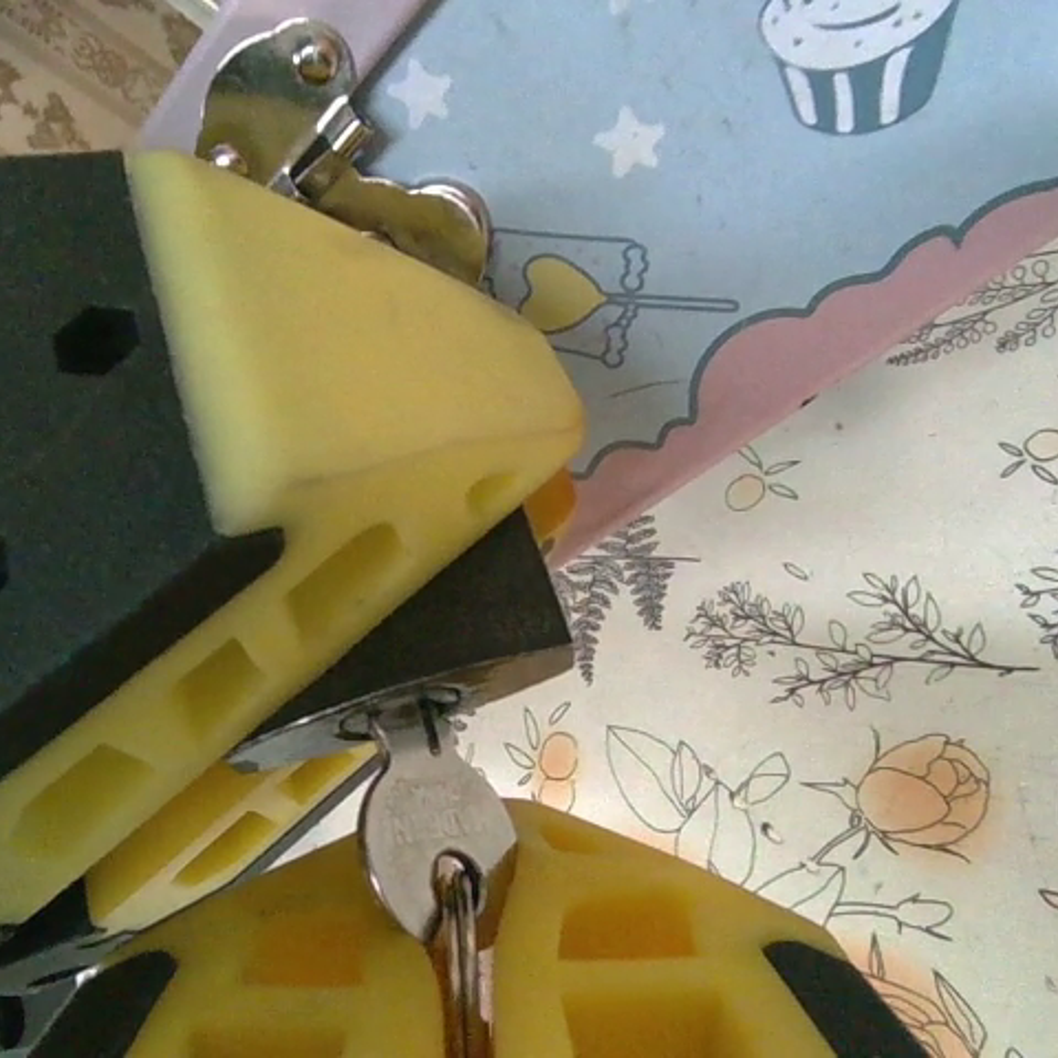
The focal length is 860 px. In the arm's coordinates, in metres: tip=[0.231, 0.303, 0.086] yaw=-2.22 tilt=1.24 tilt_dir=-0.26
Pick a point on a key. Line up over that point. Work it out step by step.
Key: at (433, 805)
Spot straight below the gripper: (466, 856)
Error right in the picture ≈ 0.014 m (measured parallel to the ground, though from here the point appears left of the landing spot)
Error up in the picture ≈ -0.002 m
Picture right, in the arm's axes = (cos(yaw), sin(yaw)) = (cos(-2.22), sin(-2.22)) = (-0.605, -0.797)
Picture up, in the arm's axes = (-sin(yaw), cos(yaw)) = (0.797, -0.605)
Move = error right × picture right + error up × picture up = 0.014 × (-0.605, -0.797) + (-0.002) × (0.797, -0.605) = (-0.010, -0.010) m
Goal = tip + move = (0.231, 0.303) + (-0.010, -0.010) = (0.221, 0.293) m
Length of the move = √((-0.010)² + (-0.010)²) = 0.014 m
Already lined up (within 0.02 m)? 0.014 < 0.02, so yes
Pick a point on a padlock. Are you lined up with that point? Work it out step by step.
Padlock: at (461, 629)
Spot straight below the gripper: (466, 856)
Error right in the picture ≈ 0.025 m
Error up in the picture ≈ 0.009 m
Picture right, in the arm's axes = (cos(yaw), sin(yaw)) = (cos(-2.22), sin(-2.22)) = (-0.605, -0.797)
Picture up, in the arm's axes = (-sin(yaw), cos(yaw)) = (0.797, -0.605)
Move = error right × picture right + error up × picture up = 0.025 × (-0.605, -0.797) + 0.009 × (0.797, -0.605) = (-0.008, -0.025) m
Goal = tip + move = (0.231, 0.303) + (-0.008, -0.025) = (0.223, 0.278) m
Length of the move = √((-0.008)² + (-0.025)²) = 0.026 m
Lined up (within 0.02 m)? 0.026 ≥ 0.02, so no
